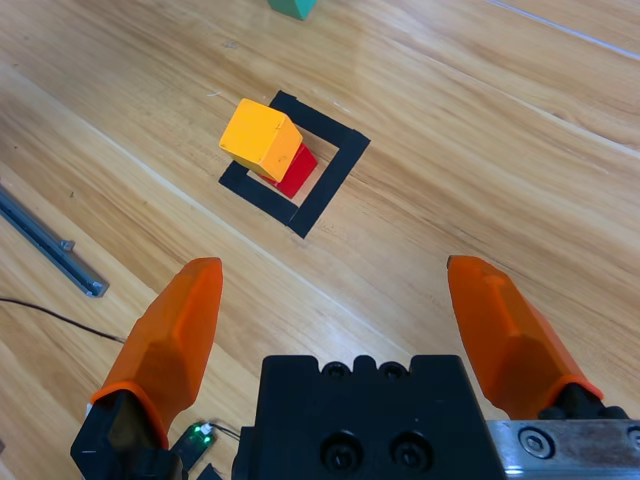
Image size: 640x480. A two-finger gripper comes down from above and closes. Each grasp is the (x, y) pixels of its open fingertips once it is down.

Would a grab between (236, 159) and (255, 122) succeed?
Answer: No

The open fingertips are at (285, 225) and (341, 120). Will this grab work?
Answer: No

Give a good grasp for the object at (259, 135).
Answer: [[248, 190], [286, 105]]

